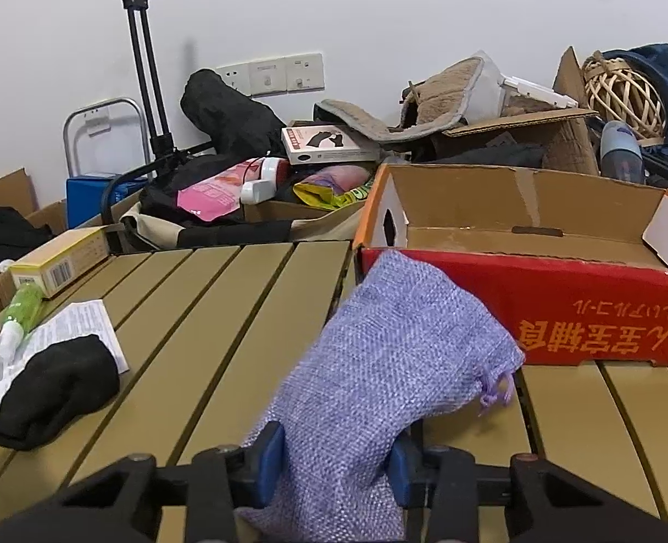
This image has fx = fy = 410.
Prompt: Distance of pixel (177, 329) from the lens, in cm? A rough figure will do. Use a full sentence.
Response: Pixel (177, 329) is at a depth of 29cm.

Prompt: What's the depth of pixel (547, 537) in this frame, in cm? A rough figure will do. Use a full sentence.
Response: Pixel (547, 537) lies at roughly 5cm from the camera.

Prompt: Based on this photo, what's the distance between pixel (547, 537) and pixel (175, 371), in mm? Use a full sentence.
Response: Pixel (547, 537) and pixel (175, 371) are 243mm apart.

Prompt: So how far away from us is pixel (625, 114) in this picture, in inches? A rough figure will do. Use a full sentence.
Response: The range from the camera to pixel (625, 114) is 25in.

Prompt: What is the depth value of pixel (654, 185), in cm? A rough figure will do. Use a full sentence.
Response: The distance between the lens and pixel (654, 185) is 44cm.

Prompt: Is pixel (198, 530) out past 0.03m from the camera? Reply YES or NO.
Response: YES

